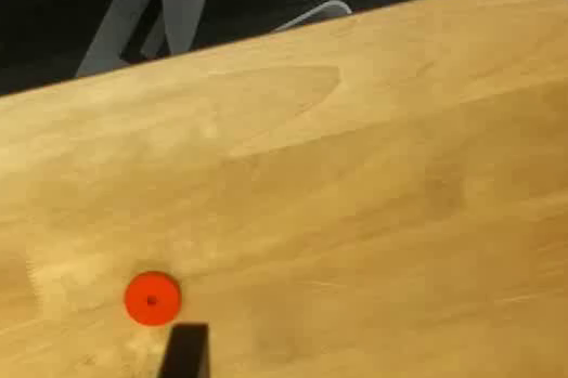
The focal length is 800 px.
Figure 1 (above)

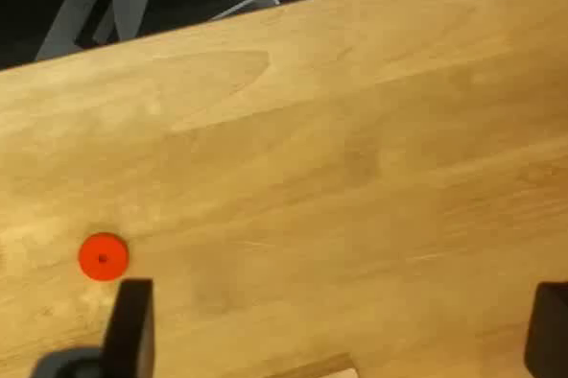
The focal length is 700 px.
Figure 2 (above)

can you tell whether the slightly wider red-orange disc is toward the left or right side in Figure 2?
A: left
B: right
A
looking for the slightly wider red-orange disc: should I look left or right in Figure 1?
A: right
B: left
B
